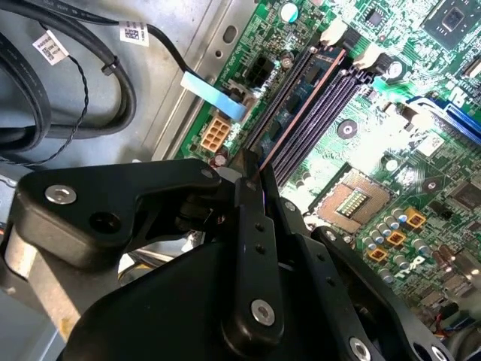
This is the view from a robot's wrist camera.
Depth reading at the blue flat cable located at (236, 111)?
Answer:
5.8 inches.
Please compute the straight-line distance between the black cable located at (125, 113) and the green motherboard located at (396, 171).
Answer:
6.8 inches.
